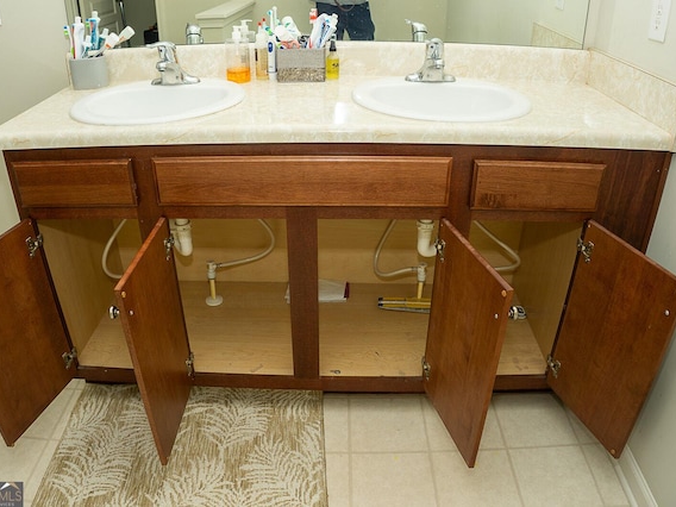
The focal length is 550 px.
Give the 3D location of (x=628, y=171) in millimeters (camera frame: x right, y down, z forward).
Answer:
(663, -186, 1264)

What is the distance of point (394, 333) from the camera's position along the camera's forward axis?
5.63 ft

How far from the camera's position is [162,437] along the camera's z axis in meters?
1.25

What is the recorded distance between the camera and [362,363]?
1577 millimetres

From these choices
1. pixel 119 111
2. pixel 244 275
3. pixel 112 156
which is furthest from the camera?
pixel 244 275

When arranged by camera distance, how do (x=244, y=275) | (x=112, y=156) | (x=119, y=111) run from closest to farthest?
1. (x=112, y=156)
2. (x=119, y=111)
3. (x=244, y=275)

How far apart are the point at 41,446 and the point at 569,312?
1.43 m

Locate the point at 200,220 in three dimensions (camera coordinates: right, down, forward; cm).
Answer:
(-47, -11, 188)

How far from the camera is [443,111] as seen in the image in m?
1.52

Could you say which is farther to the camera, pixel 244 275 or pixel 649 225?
pixel 244 275

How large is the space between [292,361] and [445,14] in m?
1.09

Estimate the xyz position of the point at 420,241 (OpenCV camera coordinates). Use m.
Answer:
(0.22, -0.03, 1.50)

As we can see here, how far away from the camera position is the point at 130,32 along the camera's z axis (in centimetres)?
158

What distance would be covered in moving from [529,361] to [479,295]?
1.81 feet

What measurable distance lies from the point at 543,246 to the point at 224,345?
3.27 ft

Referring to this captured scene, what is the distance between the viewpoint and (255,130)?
3.96 feet

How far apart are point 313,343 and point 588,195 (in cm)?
77

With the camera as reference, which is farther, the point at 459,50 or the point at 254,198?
the point at 459,50

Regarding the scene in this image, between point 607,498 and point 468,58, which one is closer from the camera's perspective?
point 607,498

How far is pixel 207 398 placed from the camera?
5.33 ft

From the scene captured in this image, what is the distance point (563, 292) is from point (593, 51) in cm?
69

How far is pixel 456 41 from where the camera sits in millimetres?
1616

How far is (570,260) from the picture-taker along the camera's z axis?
1417mm
